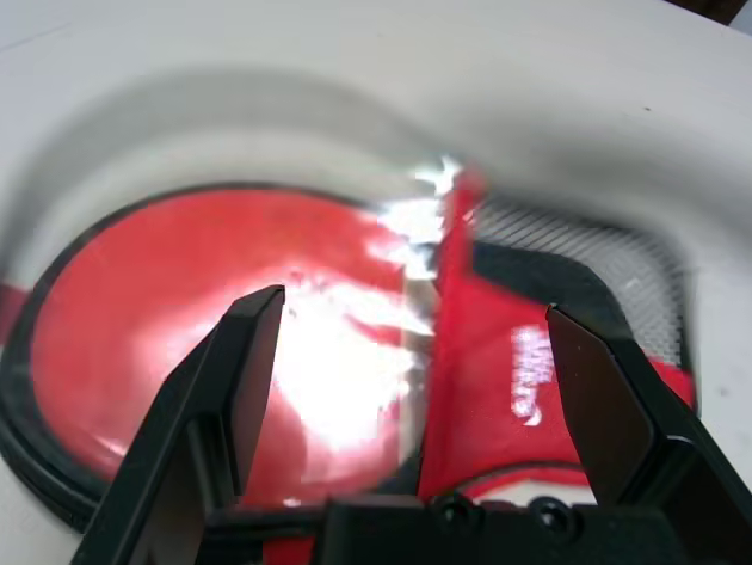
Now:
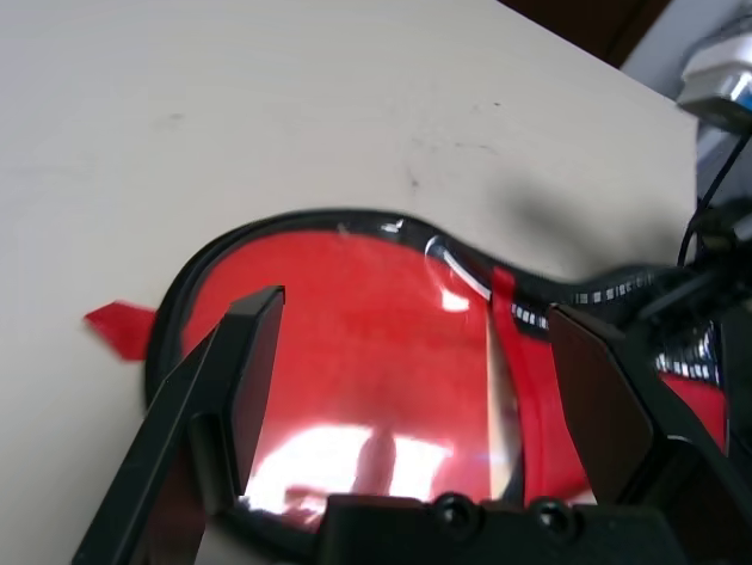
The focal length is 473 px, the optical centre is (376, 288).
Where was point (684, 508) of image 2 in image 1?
on the gripper
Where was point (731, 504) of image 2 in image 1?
on the gripper
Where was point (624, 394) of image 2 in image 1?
on the gripper
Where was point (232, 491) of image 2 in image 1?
on the gripper
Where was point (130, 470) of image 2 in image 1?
on the gripper
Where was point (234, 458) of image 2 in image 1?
on the gripper
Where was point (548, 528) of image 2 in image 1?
on the gripper
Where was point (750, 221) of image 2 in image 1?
out of view
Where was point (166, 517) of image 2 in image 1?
on the gripper
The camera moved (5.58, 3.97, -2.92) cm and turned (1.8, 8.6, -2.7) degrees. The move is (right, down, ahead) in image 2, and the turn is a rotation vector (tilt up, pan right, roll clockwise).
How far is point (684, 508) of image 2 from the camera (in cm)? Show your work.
Same point in image 1: it moves with the camera, so can't triangulate
Depth by eye ≈ 7.8 cm
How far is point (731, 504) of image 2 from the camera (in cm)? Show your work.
Same point in image 1: it moves with the camera, so can't triangulate
Depth by eye ≈ 6.8 cm
